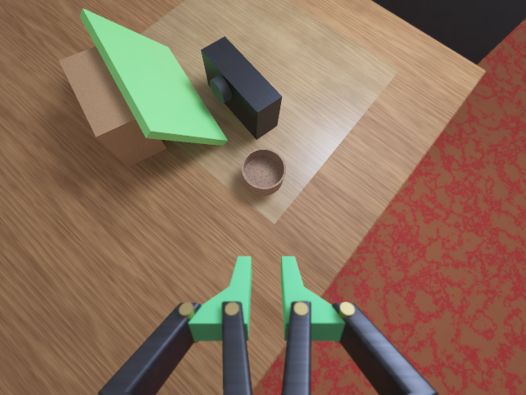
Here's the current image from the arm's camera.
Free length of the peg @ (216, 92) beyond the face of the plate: 0.011 m
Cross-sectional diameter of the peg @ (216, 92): 0.028 m
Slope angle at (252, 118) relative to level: 90°
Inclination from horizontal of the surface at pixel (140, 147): 90°
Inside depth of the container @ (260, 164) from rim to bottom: 0.018 m
